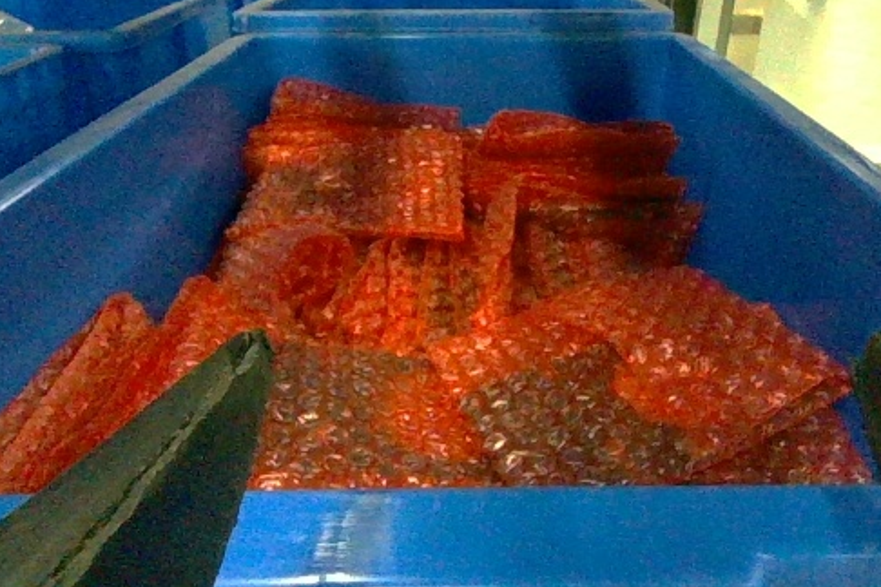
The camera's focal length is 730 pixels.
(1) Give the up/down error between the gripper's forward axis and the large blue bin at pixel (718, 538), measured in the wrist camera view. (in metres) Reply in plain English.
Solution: Aligning the fingers with the large blue bin at pixel (718, 538), as seen in the wrist camera, takes a vertical move of 0.047 meters down.
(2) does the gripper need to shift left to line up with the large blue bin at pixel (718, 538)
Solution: no
